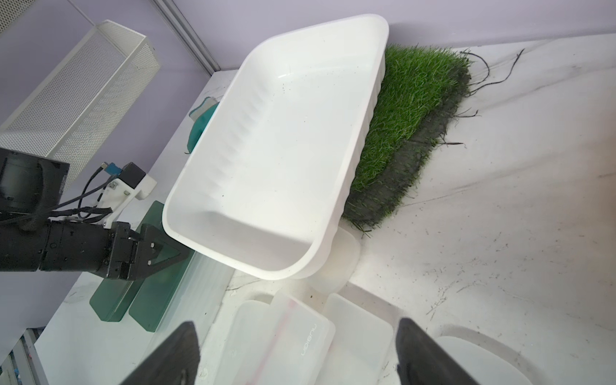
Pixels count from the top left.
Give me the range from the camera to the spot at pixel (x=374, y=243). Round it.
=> 30 centimeters
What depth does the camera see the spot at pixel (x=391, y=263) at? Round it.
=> 28 centimeters
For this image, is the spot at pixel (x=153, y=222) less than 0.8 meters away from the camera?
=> yep
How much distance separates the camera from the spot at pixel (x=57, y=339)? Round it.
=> 43 centimeters
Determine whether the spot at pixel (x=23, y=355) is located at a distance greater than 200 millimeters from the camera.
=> yep
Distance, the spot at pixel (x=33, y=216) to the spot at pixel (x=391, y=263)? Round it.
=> 38 centimeters
